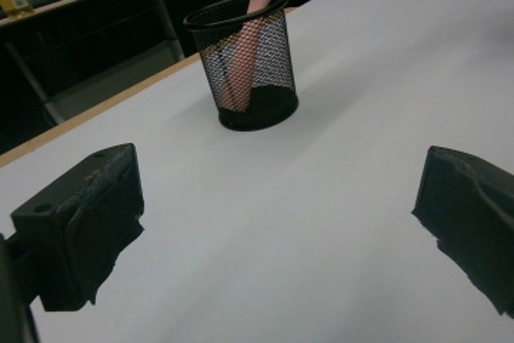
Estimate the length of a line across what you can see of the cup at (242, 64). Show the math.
Actual span ≈ 7.7 cm
Edges: (204, 69), (290, 59)
Span in the image = √((290 − 204)² + (69 − 59)²) = 87 px
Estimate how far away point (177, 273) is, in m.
0.185
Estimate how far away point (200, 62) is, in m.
0.485
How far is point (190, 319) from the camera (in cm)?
16.1
